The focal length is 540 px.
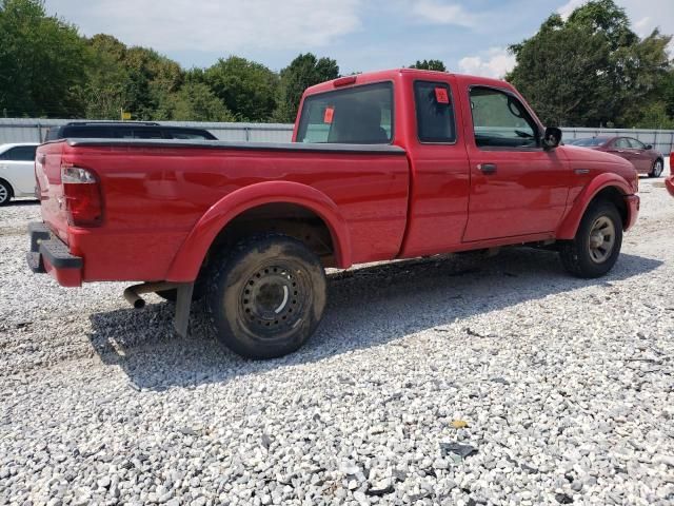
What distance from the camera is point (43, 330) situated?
4.38 meters

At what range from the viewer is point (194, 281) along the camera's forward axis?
3.66 m

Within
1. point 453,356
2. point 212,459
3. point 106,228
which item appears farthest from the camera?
point 453,356

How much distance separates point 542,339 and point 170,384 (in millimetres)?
2718

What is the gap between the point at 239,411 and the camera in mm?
3090

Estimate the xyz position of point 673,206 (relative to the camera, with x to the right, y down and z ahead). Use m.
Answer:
(7.44, -1.04, 12.02)

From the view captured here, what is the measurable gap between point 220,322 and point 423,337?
158 centimetres

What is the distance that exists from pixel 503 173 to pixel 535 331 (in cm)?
145

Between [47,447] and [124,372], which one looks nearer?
[47,447]

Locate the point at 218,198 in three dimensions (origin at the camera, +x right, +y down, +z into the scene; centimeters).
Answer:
(-75, -34, 344)

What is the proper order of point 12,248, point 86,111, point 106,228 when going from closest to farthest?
point 106,228 < point 12,248 < point 86,111

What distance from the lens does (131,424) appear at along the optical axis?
2.95m

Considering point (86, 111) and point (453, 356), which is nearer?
point (453, 356)

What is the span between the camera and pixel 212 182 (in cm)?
340

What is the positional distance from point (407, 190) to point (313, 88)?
70.2 inches

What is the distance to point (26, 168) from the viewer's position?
1331 cm

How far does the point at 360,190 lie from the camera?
404 cm

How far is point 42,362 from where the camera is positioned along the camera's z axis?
3.80 m

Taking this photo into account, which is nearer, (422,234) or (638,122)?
(422,234)

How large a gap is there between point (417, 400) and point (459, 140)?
7.87 ft

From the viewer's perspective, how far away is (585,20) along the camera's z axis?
202 feet

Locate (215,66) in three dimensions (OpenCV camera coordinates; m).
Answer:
(-15.37, -23.49, 68.75)

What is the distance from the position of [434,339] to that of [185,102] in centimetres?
4155
